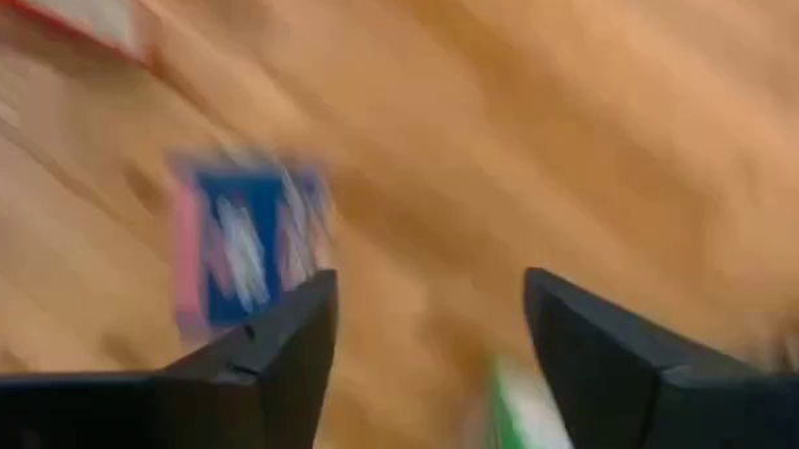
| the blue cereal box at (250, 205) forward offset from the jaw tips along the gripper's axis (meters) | 0.058 |
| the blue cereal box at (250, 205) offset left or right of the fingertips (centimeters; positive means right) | -6.6 |
